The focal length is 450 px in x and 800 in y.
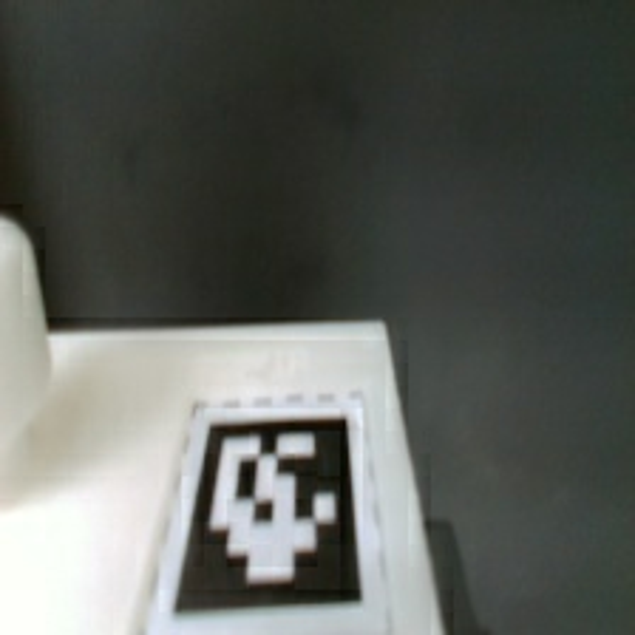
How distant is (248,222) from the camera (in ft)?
0.451

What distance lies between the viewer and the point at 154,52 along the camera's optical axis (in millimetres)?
128

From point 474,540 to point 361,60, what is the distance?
0.100 metres

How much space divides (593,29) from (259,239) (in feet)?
0.327

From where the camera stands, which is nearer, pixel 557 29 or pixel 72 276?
pixel 557 29

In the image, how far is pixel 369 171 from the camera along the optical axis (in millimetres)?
132

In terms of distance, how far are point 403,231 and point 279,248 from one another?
3.8 centimetres

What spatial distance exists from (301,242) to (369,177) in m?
0.024

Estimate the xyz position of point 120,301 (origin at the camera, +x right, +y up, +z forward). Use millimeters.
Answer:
(-65, 2, 145)

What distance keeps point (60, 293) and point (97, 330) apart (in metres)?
0.013

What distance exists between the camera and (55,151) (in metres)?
0.136

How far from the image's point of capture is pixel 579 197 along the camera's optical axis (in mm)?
132

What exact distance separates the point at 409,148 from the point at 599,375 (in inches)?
2.94

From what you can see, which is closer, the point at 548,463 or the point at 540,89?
the point at 540,89

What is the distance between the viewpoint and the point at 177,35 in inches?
5.00

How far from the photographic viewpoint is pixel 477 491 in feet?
0.505

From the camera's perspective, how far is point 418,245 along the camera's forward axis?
0.137 metres

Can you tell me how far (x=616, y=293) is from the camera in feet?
0.451

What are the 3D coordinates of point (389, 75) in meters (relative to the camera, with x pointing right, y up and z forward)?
(0.019, 0.038, 0.127)

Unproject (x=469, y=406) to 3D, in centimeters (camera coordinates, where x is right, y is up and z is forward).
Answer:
(4.8, -1.7, 14.7)
